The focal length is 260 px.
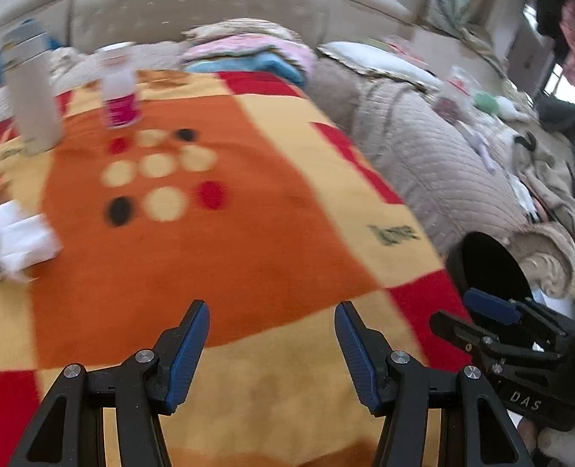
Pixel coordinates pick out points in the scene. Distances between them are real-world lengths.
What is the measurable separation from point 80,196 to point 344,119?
1.107 meters

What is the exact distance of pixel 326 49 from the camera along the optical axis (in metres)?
1.309

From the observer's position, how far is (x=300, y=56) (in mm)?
811

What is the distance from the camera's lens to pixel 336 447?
4.36 inches

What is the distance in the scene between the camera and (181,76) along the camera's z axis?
376mm

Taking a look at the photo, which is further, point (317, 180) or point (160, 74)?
point (160, 74)

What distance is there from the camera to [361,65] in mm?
1098

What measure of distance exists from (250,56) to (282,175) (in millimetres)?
777

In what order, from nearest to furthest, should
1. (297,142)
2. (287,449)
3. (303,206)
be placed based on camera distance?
(287,449)
(303,206)
(297,142)

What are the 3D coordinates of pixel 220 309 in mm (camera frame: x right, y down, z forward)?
(-42, 48, 154)

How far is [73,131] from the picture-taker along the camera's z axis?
23.4 centimetres

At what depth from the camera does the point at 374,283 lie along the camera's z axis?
0.613 feet

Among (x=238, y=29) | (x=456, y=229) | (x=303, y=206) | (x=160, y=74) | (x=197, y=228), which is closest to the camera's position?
(x=197, y=228)

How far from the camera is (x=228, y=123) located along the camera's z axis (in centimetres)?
29.3

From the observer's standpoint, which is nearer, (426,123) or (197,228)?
(197,228)

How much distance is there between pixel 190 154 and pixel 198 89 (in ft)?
0.617

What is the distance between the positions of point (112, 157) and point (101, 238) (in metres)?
0.106

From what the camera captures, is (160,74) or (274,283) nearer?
(274,283)

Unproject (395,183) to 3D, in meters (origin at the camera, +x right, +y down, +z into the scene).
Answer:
(0.422, -0.198, 0.948)

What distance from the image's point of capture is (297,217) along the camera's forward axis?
0.698 feet

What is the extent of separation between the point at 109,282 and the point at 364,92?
4.067 feet

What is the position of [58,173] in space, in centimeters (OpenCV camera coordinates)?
(-23.7, -6.7, 18.9)

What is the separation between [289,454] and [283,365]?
0.056m
